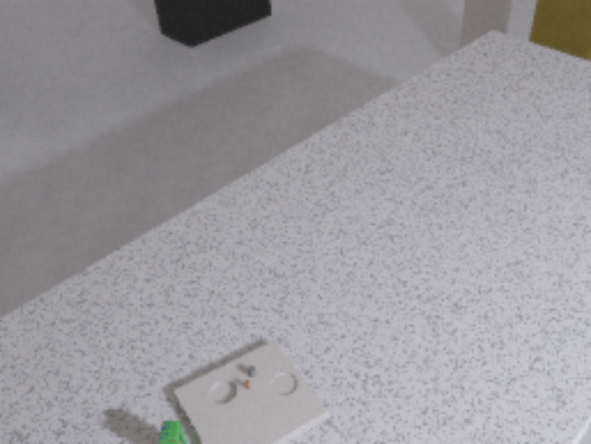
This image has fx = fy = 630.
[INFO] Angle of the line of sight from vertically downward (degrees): 50
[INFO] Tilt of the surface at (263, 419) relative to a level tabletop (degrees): 0
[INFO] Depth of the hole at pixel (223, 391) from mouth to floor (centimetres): 0.7
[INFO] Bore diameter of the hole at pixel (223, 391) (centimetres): 3.1
